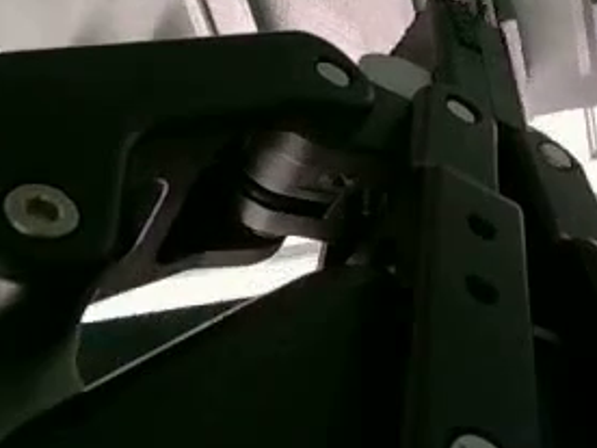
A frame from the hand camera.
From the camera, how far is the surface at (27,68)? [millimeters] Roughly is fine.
92 millimeters.
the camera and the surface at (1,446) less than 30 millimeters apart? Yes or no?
No.
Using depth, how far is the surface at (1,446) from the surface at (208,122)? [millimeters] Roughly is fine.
45 millimeters.
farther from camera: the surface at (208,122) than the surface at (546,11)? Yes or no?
No.
